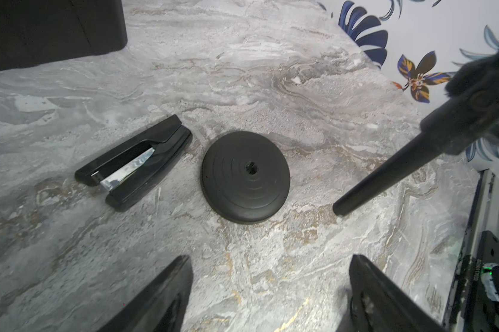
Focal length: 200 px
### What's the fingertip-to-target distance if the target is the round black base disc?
14.9 centimeters

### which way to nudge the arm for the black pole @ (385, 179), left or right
Right

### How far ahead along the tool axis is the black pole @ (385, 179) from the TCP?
5.7 centimeters

